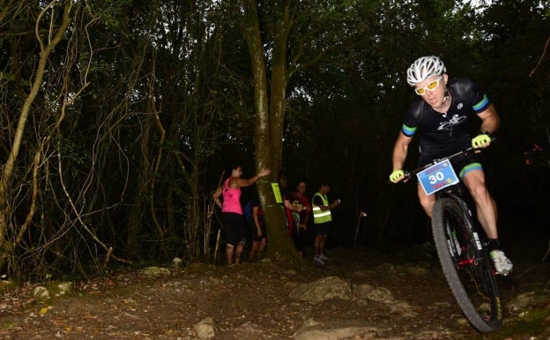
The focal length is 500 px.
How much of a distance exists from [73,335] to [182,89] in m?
5.96

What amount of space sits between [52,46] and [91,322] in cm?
328

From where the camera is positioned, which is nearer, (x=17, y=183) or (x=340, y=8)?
(x=17, y=183)

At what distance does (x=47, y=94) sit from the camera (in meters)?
6.47

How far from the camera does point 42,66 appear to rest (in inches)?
237

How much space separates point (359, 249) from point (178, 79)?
9.66 metres

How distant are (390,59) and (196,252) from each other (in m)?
5.32

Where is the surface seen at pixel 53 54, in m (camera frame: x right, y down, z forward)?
(-3.62, -1.88, 8.23)

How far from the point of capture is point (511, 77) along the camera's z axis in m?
11.7

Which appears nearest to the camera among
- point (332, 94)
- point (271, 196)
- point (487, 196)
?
point (487, 196)

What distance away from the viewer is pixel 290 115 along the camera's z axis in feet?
32.5

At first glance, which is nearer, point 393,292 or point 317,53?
point 393,292

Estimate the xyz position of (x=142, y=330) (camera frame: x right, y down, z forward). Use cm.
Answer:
(-132, 160, 504)

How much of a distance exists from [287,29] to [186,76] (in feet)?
7.07

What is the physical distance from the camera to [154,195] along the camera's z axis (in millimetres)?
10305

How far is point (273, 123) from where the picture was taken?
9.09 metres

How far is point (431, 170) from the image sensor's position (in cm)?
431

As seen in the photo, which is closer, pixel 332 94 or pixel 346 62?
pixel 346 62

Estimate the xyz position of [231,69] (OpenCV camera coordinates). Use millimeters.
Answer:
(-950, -2187, 10984)

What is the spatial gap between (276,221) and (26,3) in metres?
5.07

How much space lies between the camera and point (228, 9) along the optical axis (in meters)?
9.12

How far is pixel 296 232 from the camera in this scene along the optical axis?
11.6m

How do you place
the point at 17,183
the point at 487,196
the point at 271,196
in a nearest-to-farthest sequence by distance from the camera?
the point at 487,196
the point at 17,183
the point at 271,196
